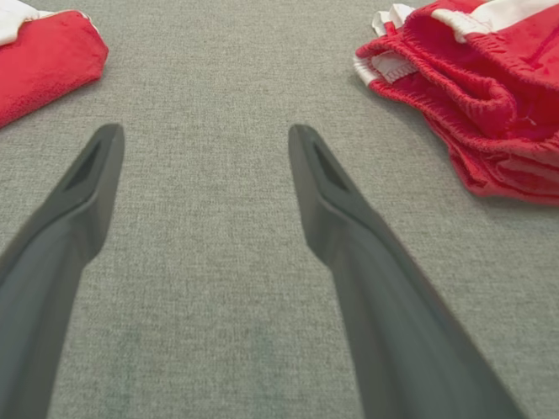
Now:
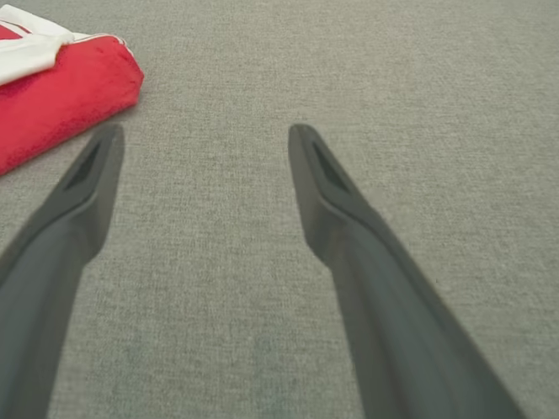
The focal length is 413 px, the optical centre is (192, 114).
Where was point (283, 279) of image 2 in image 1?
[239, 238]
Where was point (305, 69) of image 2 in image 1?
[268, 45]
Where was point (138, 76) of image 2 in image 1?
[102, 49]
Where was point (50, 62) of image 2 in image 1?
[13, 36]
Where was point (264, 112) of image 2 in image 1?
[227, 84]
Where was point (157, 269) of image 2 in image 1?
[117, 232]
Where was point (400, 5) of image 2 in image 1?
out of view
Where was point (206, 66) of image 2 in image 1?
[172, 42]
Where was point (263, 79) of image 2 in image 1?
[227, 54]
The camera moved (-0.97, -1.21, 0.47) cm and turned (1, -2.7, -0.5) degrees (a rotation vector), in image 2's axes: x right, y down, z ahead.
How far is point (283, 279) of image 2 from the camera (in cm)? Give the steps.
Match in image 1: (239, 238)
Lens distortion: small
With the camera's turn undone = (239, 238) rotated by (-1, 2.7, 0.5) degrees = (258, 247)
Shift in y = 247 − 279 = -32 px
Pixels from centre = 247 − 114 = 133 px
Depth = (focal length × move down − pixels from centre × move ahead) ÷ shift = (413 × (-1.21) − 133 × 0.47) ÷ (-32) = (-499.73 − 62.51) ÷ (-32) = -562.24 ÷ (-32) = 17.6 cm
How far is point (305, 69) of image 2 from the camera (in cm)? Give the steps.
Match in image 1: (268, 45)
Lens distortion: small
With the camera's turn undone = (268, 45) rotated by (-1, 2.7, 0.5) degrees = (289, 53)
Shift in x = 289 − 305 = -16 px
Pixels from centre = 289 − 192 = 97 px
Depth = (focal length × move right − pixels from centre × move ahead) ÷ shift = (413 × (-0.97) − 97 × 0.47) ÷ (-16) = (-400.61 − 45.59) ÷ (-16) = -446.2 ÷ (-16) = 27.9 cm
